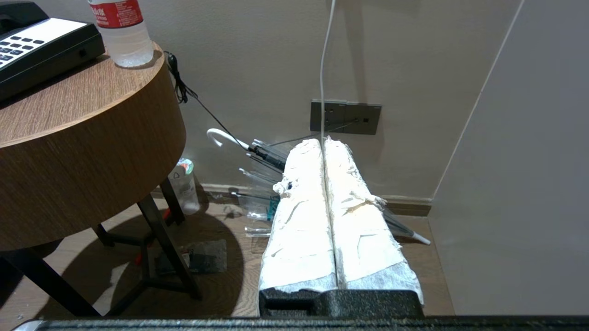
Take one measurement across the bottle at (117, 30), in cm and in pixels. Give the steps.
Physical size: about 6.5 cm
Opposite edges: (102, 36), (144, 22)
Size in the image = sqrt((144 - 102)^2 + (36 - 22)^2) = 44 px
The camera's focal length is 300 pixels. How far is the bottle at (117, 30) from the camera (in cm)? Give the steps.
Depth = focal length * physical size / size in the image = 300 * 6.5 / 44 = 44.3 cm
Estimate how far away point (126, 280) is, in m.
0.841
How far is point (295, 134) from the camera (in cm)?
83.3
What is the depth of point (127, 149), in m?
0.416
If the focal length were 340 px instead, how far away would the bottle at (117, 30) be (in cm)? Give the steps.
Depth = focal length * physical size / size in the image = 340 * 6.5 / 44 = 50.2 cm
